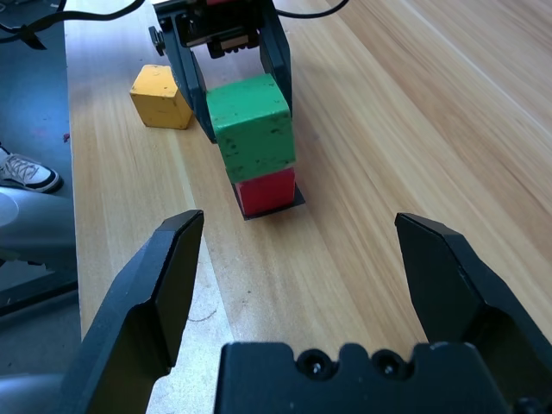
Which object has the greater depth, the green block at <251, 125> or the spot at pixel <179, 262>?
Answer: That's the green block at <251, 125>.
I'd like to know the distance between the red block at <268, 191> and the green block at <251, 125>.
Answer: It's about 7.3 centimetres.
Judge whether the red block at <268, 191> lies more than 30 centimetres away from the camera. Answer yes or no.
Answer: No.
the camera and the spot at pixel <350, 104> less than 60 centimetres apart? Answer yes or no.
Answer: Yes.
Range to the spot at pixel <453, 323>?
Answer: It's 8.8 centimetres away.
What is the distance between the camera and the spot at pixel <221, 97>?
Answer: It's 18.9 centimetres away.
